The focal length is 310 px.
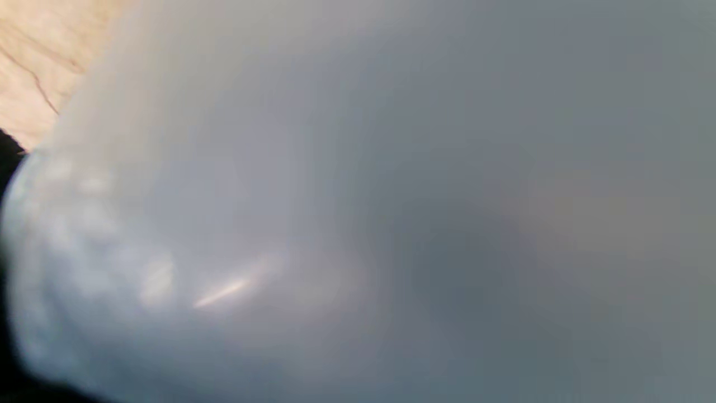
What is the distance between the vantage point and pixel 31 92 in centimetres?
9.0
